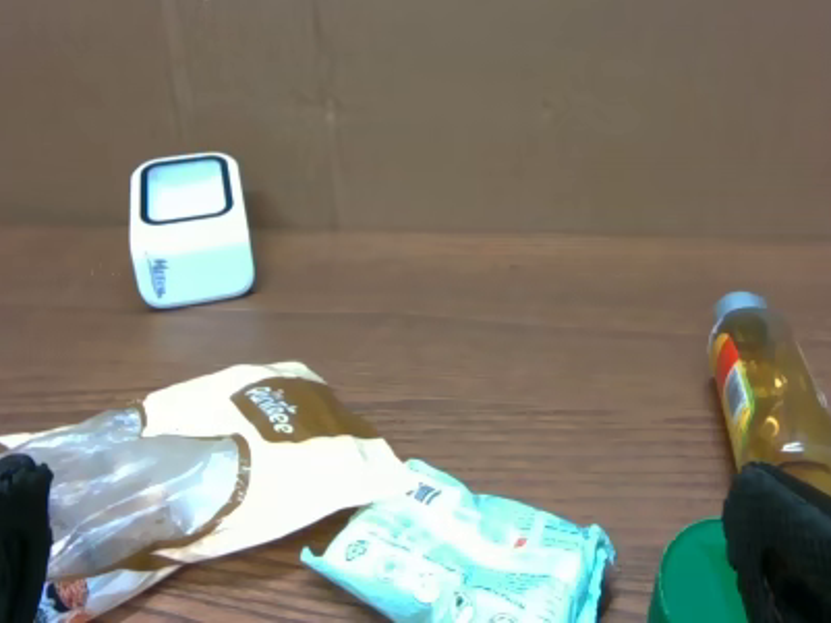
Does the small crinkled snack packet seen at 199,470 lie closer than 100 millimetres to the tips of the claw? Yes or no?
No

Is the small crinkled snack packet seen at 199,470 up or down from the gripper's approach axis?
Down

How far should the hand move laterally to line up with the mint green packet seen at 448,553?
18 millimetres right

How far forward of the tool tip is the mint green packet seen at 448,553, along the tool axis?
~128 millimetres

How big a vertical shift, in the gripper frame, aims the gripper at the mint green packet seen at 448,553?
160 millimetres down

